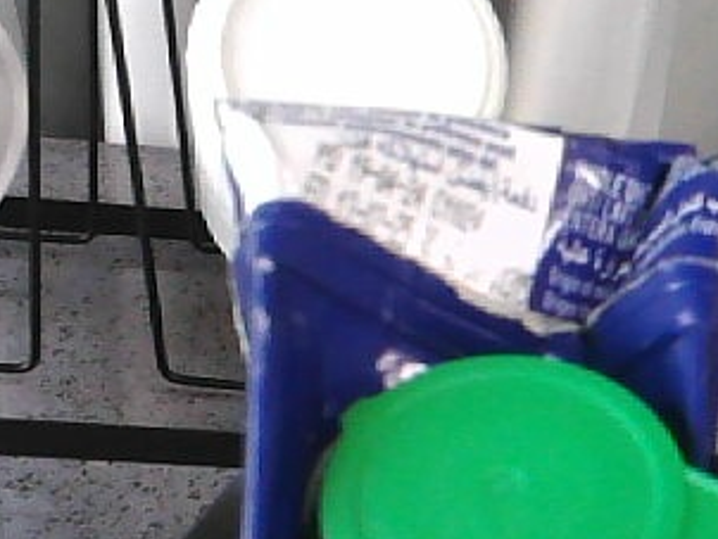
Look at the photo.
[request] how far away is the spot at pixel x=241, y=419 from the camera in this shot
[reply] ~383 mm
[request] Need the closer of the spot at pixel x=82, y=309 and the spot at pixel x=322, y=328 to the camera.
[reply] the spot at pixel x=322, y=328
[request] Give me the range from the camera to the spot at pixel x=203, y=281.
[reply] ~446 mm
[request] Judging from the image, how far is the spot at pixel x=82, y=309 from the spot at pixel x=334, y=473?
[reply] ~353 mm
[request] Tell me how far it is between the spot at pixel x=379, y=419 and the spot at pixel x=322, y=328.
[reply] ~10 mm
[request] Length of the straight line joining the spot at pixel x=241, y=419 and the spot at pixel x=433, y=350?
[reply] ~289 mm
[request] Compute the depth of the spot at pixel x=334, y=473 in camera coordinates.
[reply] ~88 mm
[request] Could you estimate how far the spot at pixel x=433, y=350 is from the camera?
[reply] ~100 mm
